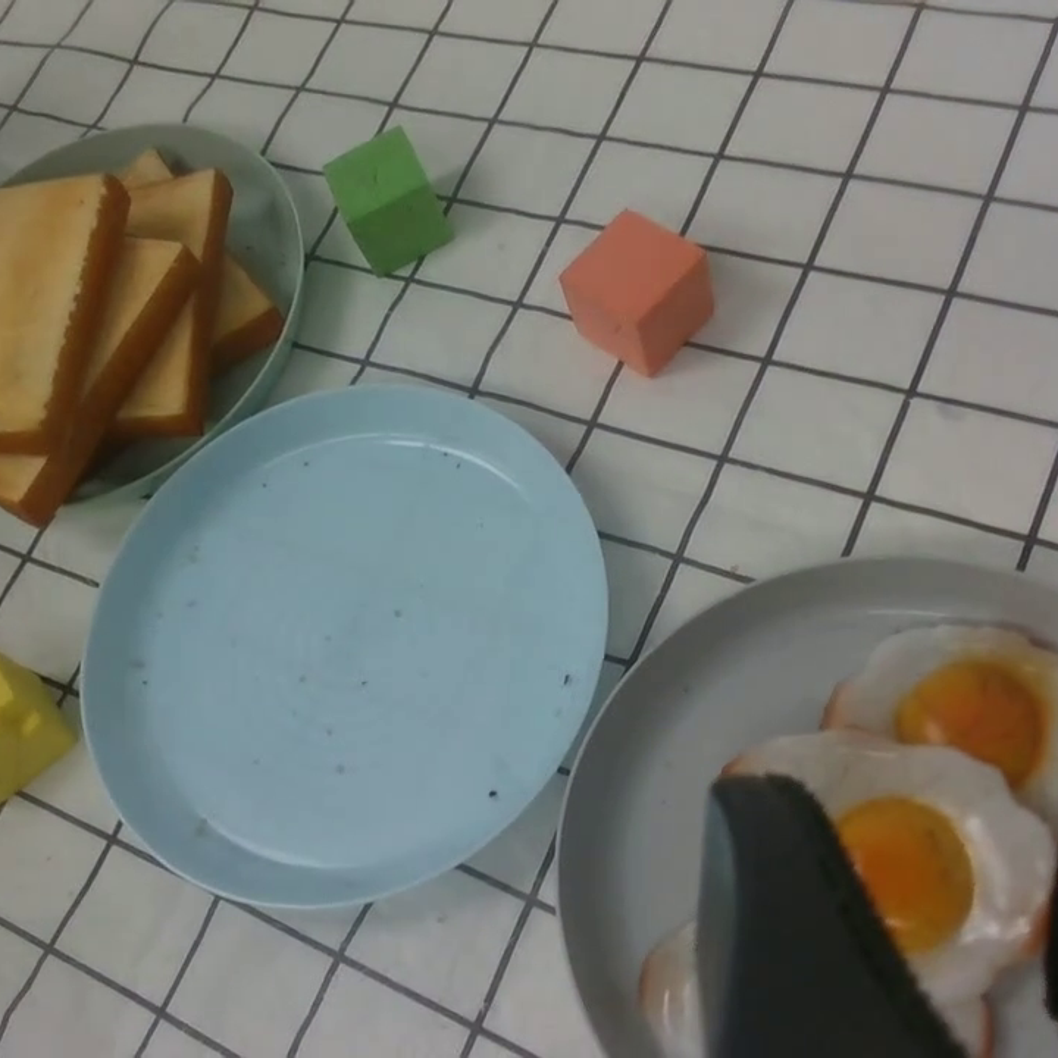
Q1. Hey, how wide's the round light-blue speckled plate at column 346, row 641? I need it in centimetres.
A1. Looks like 18.7 cm.

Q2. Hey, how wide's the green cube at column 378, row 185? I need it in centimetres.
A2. Looks like 3.5 cm.

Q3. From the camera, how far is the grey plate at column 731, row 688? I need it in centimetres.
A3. Its depth is about 40.9 cm.

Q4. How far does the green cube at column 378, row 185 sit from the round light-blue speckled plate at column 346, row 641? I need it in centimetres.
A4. That's roughly 17.6 cm.

